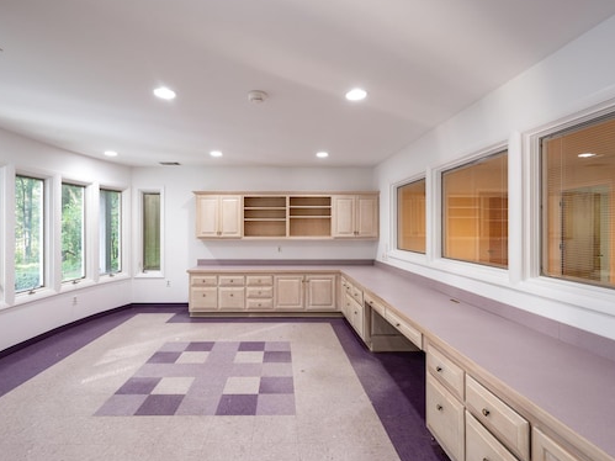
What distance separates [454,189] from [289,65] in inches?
85.5

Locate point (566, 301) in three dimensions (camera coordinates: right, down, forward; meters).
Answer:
(1.41, 0.39, 1.81)

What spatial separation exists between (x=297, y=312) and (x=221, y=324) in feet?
3.98

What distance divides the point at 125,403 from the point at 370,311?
2.61 metres

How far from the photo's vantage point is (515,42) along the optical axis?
5.72 ft

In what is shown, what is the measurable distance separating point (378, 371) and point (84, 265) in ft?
14.6

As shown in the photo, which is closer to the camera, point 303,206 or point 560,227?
point 560,227

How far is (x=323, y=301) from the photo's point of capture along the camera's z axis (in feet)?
16.0

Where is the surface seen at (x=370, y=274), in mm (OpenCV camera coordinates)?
(874, 624, 4461)

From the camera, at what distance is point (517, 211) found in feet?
7.11

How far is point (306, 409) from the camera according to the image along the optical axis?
244cm

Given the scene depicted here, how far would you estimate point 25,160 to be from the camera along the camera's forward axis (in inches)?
131

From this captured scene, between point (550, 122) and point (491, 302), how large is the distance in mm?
1276

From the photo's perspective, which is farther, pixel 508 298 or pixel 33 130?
pixel 33 130

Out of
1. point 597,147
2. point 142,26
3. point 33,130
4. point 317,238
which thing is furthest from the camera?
point 317,238

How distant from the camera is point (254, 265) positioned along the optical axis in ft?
17.2

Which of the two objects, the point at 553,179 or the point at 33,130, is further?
the point at 33,130

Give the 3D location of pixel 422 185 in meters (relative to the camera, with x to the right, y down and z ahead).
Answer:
(1.42, -0.58, 3.96)

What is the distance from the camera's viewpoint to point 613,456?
97 cm

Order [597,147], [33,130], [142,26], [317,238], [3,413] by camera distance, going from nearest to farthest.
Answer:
[142,26], [597,147], [3,413], [33,130], [317,238]

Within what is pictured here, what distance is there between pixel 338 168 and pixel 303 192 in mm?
817

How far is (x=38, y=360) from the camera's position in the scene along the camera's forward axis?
307 cm

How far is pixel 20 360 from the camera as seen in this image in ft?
9.99
